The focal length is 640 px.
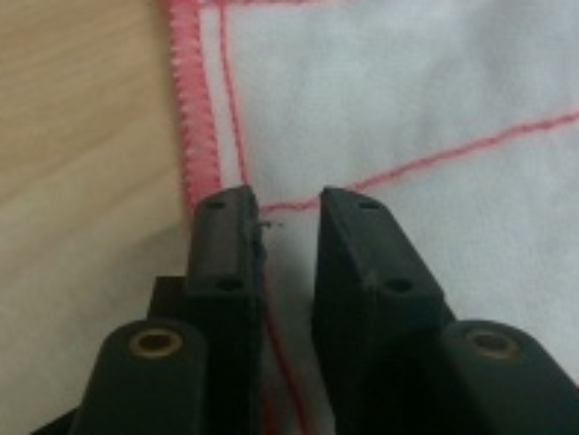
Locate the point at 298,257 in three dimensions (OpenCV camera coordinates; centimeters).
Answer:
(0.1, 0.7, 10.5)

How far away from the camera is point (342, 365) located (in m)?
0.09

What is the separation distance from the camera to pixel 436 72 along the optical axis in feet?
0.46

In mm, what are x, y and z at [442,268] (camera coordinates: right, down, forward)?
(28, 10, 121)

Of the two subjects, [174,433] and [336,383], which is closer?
[174,433]

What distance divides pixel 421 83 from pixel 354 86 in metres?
0.01

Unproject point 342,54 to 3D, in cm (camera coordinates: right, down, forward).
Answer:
(1.1, -3.5, 14.0)

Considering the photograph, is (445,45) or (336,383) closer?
(336,383)

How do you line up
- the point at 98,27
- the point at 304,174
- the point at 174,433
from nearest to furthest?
the point at 174,433, the point at 304,174, the point at 98,27

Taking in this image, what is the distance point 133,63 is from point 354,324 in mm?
82

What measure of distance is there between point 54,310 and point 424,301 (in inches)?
2.61

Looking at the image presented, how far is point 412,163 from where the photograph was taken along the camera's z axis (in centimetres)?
13.0

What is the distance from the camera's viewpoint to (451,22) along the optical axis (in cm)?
14.7

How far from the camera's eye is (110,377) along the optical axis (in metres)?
0.06

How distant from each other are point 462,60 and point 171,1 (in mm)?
65

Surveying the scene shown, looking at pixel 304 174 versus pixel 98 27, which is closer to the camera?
pixel 304 174

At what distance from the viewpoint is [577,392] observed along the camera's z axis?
2.55 inches

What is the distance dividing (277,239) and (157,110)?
0.138 ft

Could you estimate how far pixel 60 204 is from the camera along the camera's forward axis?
118 mm

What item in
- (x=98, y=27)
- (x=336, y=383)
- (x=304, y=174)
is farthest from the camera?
(x=98, y=27)

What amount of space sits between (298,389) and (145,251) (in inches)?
1.54

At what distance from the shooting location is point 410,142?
0.434 feet

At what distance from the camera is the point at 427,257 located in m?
0.12
